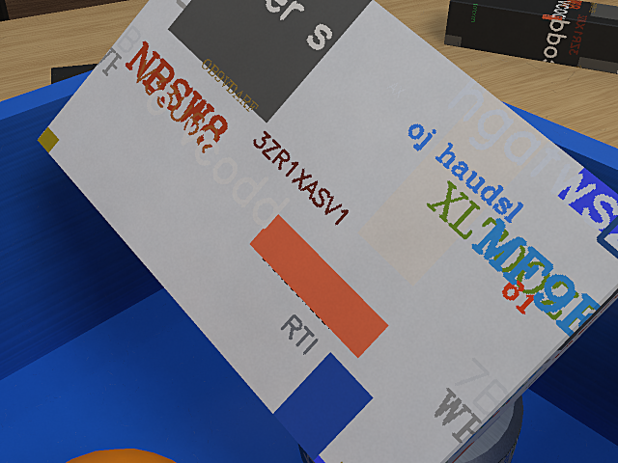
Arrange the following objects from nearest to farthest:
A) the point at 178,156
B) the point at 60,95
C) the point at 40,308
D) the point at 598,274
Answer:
the point at 598,274
the point at 178,156
the point at 60,95
the point at 40,308

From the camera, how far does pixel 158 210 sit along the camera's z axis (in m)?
0.230

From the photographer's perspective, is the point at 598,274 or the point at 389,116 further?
the point at 389,116

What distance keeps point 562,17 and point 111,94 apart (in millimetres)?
437

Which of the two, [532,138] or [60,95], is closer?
[532,138]

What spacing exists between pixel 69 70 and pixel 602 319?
38.7cm

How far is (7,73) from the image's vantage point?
56.6 cm

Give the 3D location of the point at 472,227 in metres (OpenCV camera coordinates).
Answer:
(0.042, -0.001, 0.195)

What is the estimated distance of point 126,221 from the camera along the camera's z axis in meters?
0.234

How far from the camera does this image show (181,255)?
0.225 meters

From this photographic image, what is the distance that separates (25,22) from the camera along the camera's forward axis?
64.5 cm

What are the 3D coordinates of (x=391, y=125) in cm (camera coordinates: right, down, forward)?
(2.3, -2.9, 20.6)

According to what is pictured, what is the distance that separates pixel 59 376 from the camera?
12.89 inches

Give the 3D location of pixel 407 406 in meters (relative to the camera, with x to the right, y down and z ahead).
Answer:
(0.025, 0.045, 0.194)

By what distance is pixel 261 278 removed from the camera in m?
0.214

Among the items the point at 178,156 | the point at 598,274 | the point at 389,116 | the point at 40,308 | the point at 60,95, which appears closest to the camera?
the point at 598,274

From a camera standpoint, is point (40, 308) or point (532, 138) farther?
point (40, 308)

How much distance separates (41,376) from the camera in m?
0.327

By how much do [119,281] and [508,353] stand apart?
21.4 cm

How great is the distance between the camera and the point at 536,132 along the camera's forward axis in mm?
192

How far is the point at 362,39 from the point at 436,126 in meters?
0.035

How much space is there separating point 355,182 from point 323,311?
0.037 m

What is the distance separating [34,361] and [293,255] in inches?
6.99
